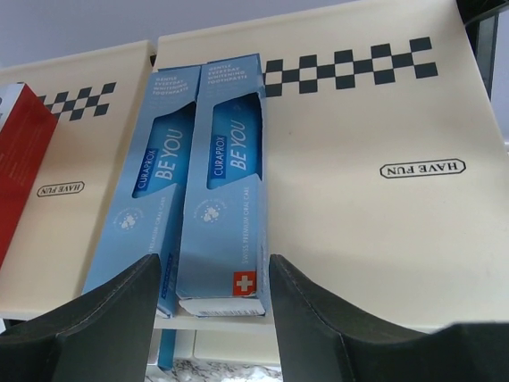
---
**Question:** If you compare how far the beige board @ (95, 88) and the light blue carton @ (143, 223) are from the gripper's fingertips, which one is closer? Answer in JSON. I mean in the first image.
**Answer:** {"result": "light blue carton"}

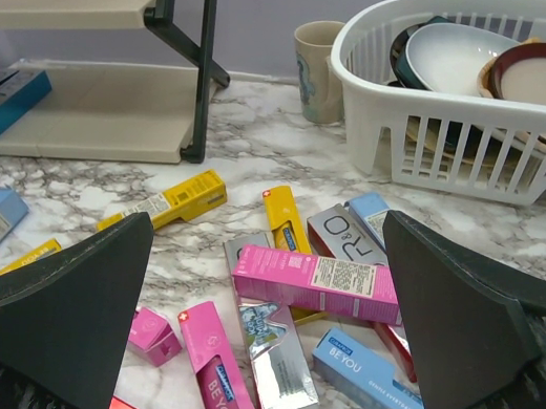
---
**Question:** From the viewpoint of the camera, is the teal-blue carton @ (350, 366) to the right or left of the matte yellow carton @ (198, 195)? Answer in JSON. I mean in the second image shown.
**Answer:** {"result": "right"}

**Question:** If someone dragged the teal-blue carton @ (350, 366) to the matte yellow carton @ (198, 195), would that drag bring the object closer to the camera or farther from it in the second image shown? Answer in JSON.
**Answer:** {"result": "farther"}

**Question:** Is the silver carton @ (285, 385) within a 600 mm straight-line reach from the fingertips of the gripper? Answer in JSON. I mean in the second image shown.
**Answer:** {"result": true}

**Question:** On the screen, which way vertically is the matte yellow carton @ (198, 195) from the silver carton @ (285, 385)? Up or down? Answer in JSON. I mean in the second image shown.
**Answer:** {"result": "up"}

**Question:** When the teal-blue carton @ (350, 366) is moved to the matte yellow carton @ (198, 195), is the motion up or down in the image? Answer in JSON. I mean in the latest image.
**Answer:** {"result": "up"}

